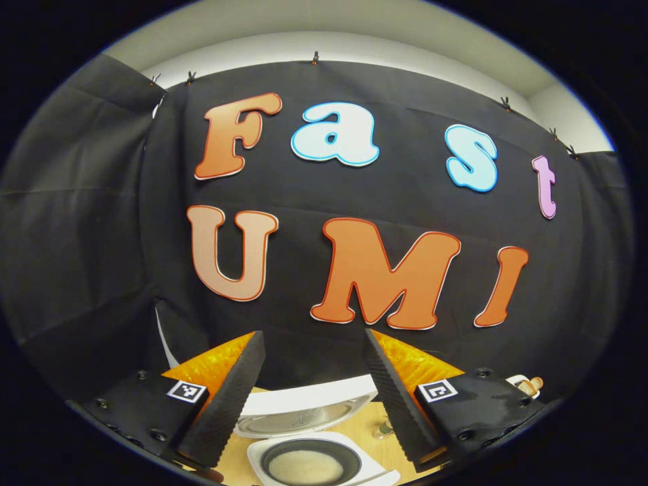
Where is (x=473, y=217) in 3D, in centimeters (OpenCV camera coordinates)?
(38.9, -7.7, 45.8)

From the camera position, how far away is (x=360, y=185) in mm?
486

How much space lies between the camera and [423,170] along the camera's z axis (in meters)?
0.47

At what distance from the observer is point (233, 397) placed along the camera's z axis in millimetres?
72

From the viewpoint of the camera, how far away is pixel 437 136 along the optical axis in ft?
1.50

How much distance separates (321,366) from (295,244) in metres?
0.41

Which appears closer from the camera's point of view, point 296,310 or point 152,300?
point 296,310

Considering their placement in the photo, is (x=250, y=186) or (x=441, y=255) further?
(x=250, y=186)

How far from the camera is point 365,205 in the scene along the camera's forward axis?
19.14 inches

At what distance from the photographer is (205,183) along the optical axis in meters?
0.55

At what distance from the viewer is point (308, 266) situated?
0.51 meters

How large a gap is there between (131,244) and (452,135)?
108.0 cm

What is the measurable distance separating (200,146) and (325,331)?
73.4cm

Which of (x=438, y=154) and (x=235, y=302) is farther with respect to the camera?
(x=235, y=302)

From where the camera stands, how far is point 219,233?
0.55m

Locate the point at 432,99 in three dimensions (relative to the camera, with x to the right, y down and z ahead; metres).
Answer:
(0.335, -0.485, 0.447)

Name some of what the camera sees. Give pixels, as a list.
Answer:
- rice cooker [310,432]

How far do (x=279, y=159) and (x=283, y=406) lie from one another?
57.4 cm
